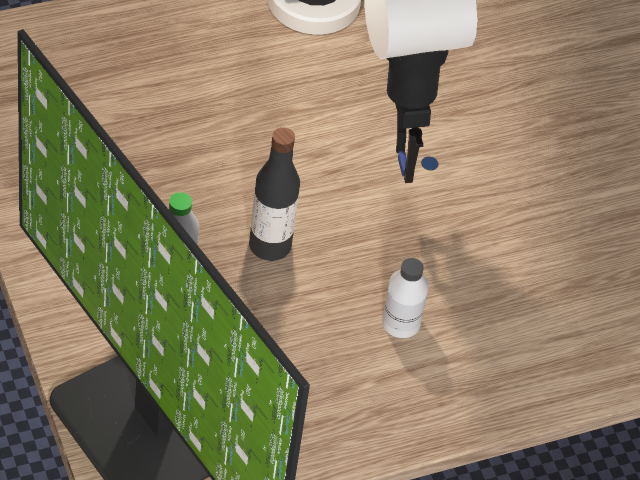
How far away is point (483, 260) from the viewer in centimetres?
332.7

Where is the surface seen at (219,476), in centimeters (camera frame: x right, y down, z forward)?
(-12.4, 29.1, 291.9)

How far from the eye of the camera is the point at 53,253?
3096mm

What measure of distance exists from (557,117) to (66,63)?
729 millimetres

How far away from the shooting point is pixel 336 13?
355.0 centimetres

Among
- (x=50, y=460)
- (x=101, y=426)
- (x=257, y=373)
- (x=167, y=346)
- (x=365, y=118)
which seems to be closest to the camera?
(x=257, y=373)

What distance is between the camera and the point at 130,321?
2.957m

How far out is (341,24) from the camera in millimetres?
3563

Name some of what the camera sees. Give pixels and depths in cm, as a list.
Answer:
- monitor (149,308): 288.2 cm

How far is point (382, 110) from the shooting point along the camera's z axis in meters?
3.485

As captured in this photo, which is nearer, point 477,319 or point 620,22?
point 477,319

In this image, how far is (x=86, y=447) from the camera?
3062 mm

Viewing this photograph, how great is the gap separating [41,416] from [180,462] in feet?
3.419

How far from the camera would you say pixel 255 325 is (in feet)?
8.628

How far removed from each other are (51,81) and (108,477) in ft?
1.750

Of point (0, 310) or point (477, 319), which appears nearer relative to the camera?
point (477, 319)

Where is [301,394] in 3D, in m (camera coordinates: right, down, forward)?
(-0.020, 0.169, 2.598)

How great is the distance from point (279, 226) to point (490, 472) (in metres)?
1.002
